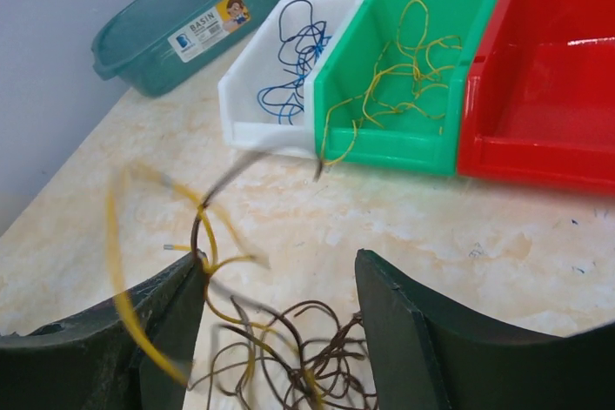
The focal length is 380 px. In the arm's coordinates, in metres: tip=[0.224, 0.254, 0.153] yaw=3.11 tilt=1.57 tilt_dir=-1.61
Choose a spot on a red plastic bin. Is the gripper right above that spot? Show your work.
Red plastic bin: pixel (563, 114)
Going straight down, the gripper lands at: (378, 362)
Error right in the image ≈ 0.174 m
Error up in the image ≈ 0.157 m
Image right, in the arm's axes = (cos(yaw), sin(yaw)) = (cos(3.11), sin(3.11)) = (-1.000, 0.032)
Image up, in the arm's axes = (-sin(yaw), cos(yaw)) = (-0.032, -1.000)
Move = error right × image right + error up × image up = 0.174 × (-1.000, 0.032) + 0.157 × (-0.032, -1.000) = (-0.179, -0.151) m
New position = tip + move = (0.224, 0.254) + (-0.179, -0.151) = (0.045, 0.103) m
Distance to move = √((-0.179)² + (-0.151)²) = 0.234 m
Lined up (within 0.02 m)? 0.234 ≥ 0.02, so no
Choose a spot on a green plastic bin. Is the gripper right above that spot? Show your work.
Green plastic bin: pixel (411, 144)
Going straight down, the gripper lands at: (378, 362)
Error right in the image ≈ 0.060 m
Error up in the image ≈ 0.136 m
Image right, in the arm's axes = (cos(yaw), sin(yaw)) = (cos(3.11), sin(3.11)) = (-1.000, 0.032)
Image up, in the arm's axes = (-sin(yaw), cos(yaw)) = (-0.032, -1.000)
Move = error right × image right + error up × image up = 0.060 × (-1.000, 0.032) + 0.136 × (-0.032, -1.000) = (-0.064, -0.134) m
New position = tip + move = (0.224, 0.254) + (-0.064, -0.134) = (0.160, 0.120) m
Distance to move = √((-0.064)² + (-0.134)²) = 0.148 m
Lined up (within 0.02 m)? 0.148 ≥ 0.02, so no
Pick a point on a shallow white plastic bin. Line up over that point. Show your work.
Shallow white plastic bin: pixel (250, 127)
Going straight down, the gripper lands at: (378, 362)
Error right in the image ≈ -0.082 m
Error up in the image ≈ 0.226 m
Image right, in the arm's axes = (cos(yaw), sin(yaw)) = (cos(3.11), sin(3.11)) = (-1.000, 0.032)
Image up, in the arm's axes = (-sin(yaw), cos(yaw)) = (-0.032, -1.000)
Move = error right × image right + error up × image up = -0.082 × (-1.000, 0.032) + 0.226 × (-0.032, -1.000) = (0.075, -0.229) m
New position = tip + move = (0.224, 0.254) + (0.075, -0.229) = (0.299, 0.025) m
Distance to move = √(0.075² + (-0.229)²) = 0.241 m
Lined up already (within 0.02 m)? 0.241 ≥ 0.02, so no
